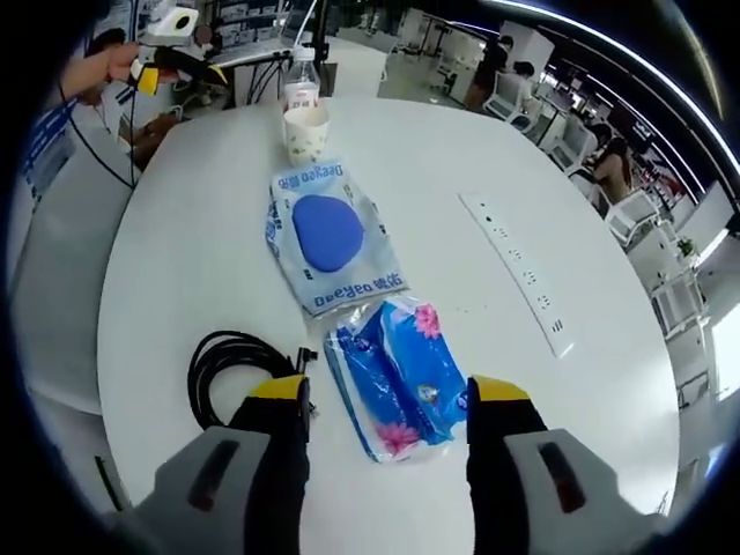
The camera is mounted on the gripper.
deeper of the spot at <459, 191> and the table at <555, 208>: table at <555, 208>
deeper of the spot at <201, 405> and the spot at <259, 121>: spot at <259, 121>
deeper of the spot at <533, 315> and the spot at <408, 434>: spot at <533, 315>
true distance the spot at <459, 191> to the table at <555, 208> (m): 0.291
